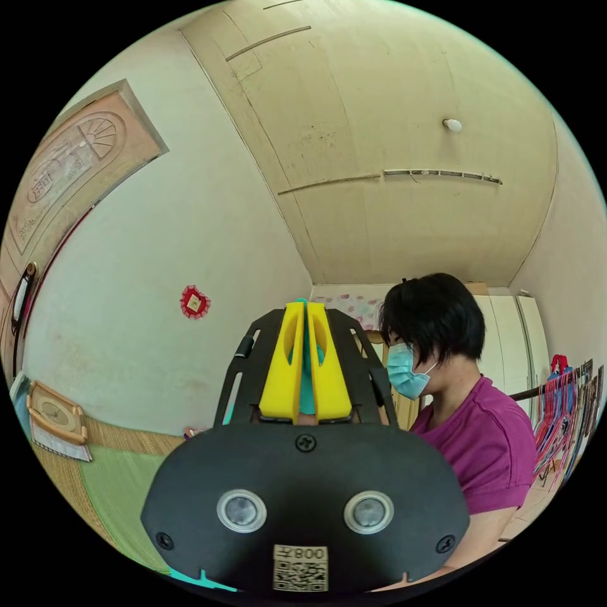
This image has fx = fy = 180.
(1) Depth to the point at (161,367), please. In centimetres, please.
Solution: 123.3
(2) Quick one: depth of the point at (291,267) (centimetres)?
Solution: 301.9
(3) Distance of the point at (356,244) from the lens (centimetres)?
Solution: 257.6
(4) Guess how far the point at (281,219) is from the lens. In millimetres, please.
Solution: 2574
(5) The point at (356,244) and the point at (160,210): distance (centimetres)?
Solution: 252.7
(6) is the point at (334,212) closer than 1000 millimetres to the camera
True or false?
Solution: False
